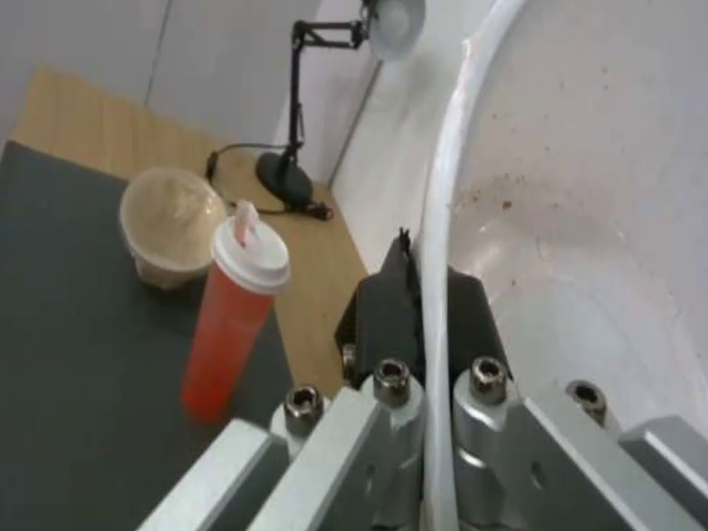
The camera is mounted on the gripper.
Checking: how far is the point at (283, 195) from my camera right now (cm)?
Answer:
103.1cm
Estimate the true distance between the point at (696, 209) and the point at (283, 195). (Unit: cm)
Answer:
90.1cm
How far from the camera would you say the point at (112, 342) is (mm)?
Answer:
569mm
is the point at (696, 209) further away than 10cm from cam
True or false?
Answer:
True
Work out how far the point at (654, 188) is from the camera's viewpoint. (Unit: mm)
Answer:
199mm
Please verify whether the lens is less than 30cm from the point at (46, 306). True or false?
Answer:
False
